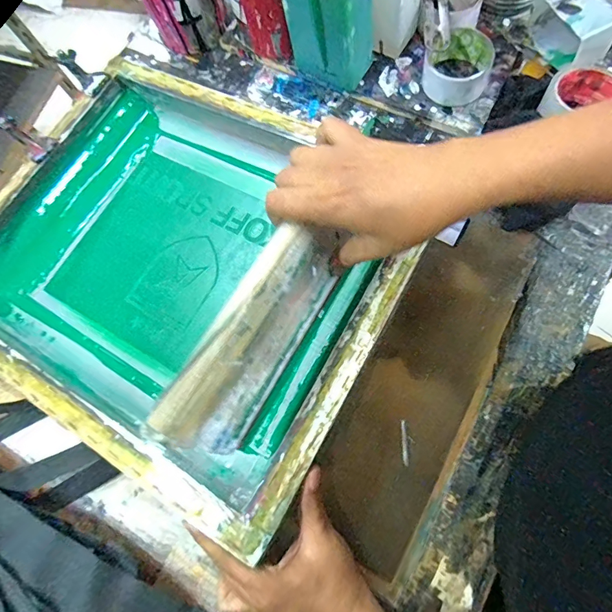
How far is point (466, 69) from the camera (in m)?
0.488
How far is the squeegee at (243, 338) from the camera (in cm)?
31.0
